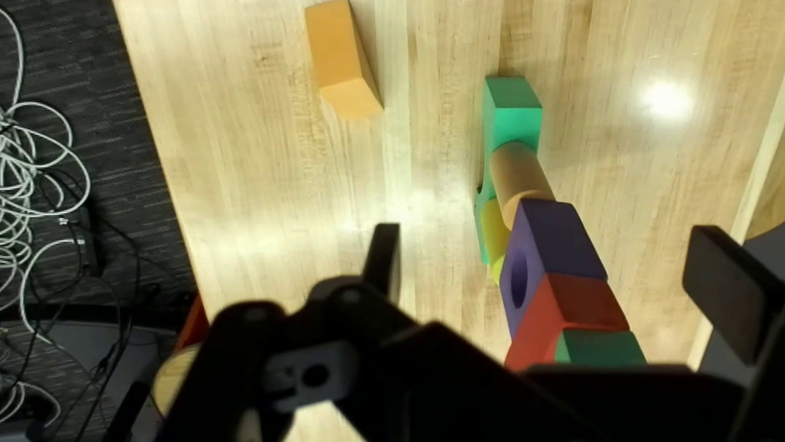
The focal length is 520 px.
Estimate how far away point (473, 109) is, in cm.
48.8
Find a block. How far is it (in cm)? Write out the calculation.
Position in the image: (346, 82)
Edges: (320, 4), (357, 118)
Apparent span = sqrt((357 - 320)^2 + (118 - 4)^2) = 120 px
Real span: about 9.9 cm
Depth = focal length * real span / apparent span = 520 * 9.9 / 120 = 42.9 cm
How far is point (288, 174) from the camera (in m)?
0.505
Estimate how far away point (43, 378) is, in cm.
192.6
